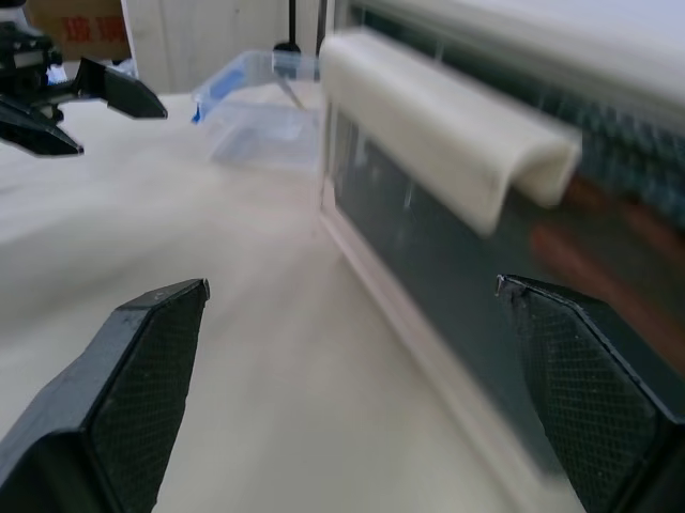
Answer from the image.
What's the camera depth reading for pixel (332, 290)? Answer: I'd estimate 29.8 centimetres.
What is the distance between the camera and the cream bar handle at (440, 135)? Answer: About 13.3 centimetres from the camera.
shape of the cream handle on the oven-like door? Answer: Long bar with a curved, hooked-over profile
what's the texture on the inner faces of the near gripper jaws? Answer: They have a fine grid-like, crosshatched texture.
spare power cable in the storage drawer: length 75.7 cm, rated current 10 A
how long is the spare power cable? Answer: 75.7 cm
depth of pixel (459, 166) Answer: Close to 12.8 centimetres.
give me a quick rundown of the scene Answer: A wrist or gripper camera is looking past two black jaws at a white, oven-like appliance with a dark glass door on a pale surface. A clear plastic container with some blue on it sits behind, and another black gripper reaches in from the upper left. A brown box with red characters is in the far background.
